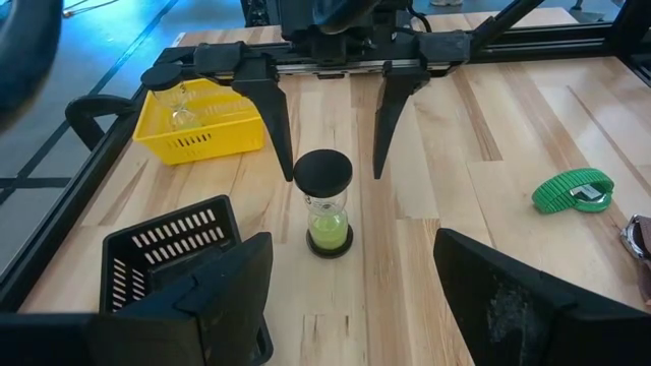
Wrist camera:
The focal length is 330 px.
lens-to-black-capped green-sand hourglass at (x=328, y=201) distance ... 25.6 centimeters
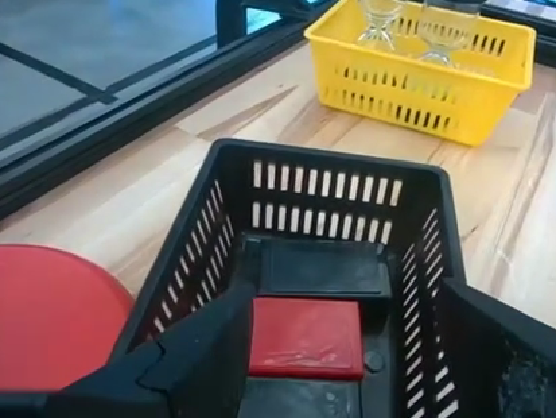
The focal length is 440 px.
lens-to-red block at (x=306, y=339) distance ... 17.6 centimeters
